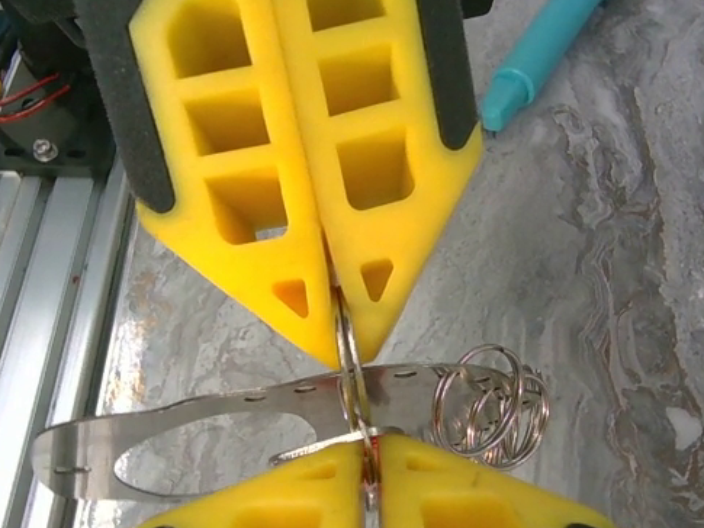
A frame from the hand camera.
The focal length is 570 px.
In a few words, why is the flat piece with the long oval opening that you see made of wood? It isn't wood; it's shiny metal.
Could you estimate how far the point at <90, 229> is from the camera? ~12.8 in
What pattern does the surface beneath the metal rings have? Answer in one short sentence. It has a marble-like pattern of swirling veins.
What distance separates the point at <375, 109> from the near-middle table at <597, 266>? ~11.4 in
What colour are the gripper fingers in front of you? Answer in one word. Yellow
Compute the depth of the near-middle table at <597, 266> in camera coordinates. ~13.1 in
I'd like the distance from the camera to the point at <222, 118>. ~3.3 in
